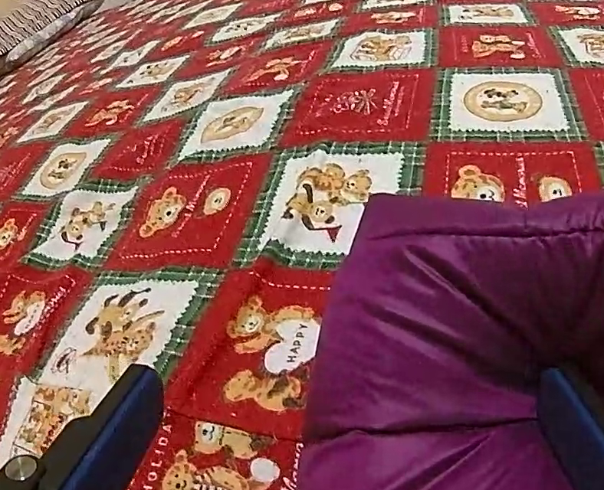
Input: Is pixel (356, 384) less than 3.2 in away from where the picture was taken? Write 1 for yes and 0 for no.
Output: 0
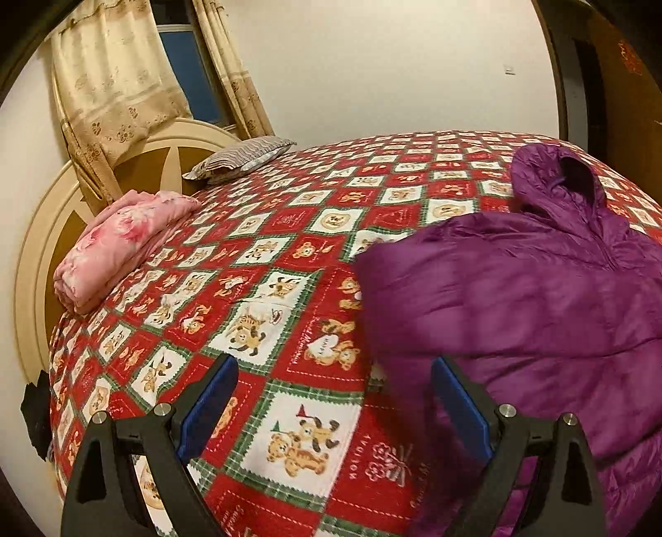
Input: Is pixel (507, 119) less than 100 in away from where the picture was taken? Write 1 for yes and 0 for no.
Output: 1
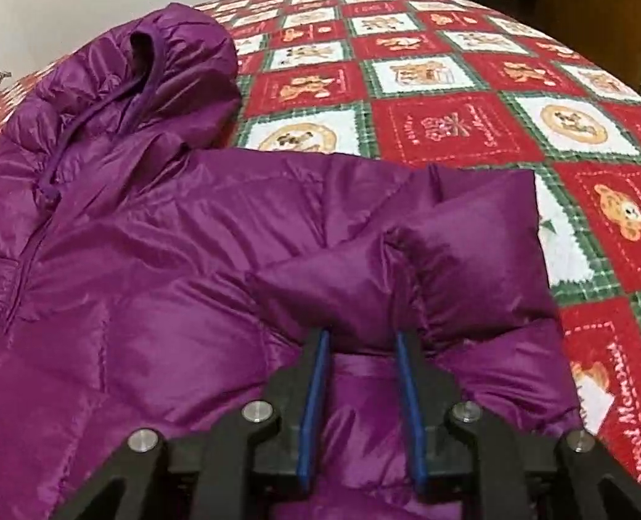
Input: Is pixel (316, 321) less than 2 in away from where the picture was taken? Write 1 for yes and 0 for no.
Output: 0
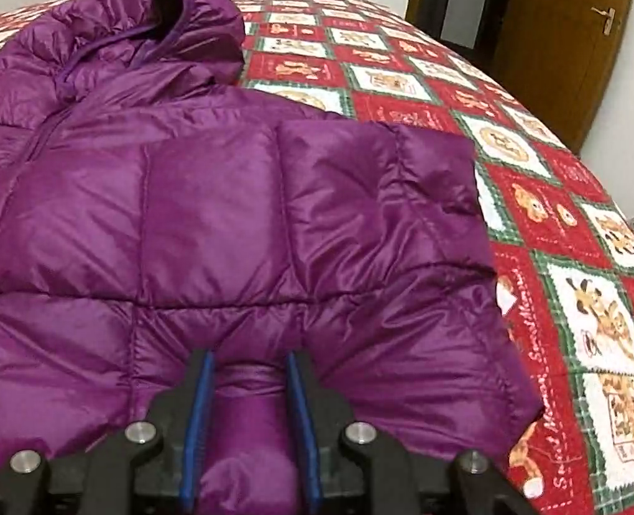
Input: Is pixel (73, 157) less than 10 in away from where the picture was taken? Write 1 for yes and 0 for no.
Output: 1
